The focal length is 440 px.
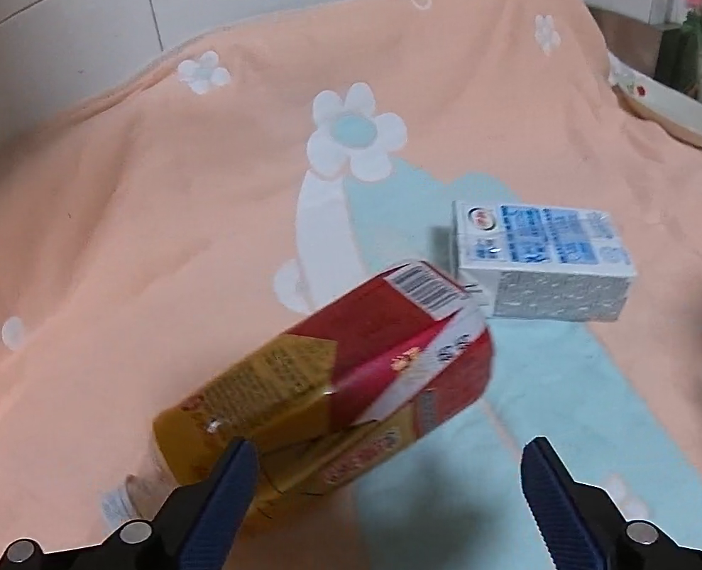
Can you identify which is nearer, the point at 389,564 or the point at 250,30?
the point at 389,564

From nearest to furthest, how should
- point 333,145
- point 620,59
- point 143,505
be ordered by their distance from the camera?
1. point 143,505
2. point 333,145
3. point 620,59

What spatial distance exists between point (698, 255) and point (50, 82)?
0.492m

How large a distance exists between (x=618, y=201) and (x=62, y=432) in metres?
0.449

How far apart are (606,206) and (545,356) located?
0.566 feet

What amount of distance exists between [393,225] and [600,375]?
177mm

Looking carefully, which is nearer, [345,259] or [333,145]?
[345,259]

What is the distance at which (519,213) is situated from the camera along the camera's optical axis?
0.252m

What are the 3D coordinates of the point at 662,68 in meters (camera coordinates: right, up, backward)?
(0.476, 0.362, -0.500)

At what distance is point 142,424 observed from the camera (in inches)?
8.55

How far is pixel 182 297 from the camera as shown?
0.279 meters

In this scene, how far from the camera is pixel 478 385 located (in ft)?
0.608

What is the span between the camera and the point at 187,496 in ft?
0.274

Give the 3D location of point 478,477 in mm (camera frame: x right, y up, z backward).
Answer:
(59, -89, -184)

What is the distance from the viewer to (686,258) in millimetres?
267

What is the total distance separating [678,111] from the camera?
0.460 m

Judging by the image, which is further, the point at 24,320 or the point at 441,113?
the point at 441,113

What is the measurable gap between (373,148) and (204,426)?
0.294 m

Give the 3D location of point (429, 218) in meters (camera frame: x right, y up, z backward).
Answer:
(0.058, 0.050, -0.319)

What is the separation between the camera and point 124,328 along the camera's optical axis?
26.5 centimetres

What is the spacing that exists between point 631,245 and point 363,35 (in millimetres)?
284

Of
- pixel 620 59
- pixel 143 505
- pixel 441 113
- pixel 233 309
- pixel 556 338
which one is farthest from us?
pixel 620 59

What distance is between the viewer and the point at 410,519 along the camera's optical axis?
173 mm
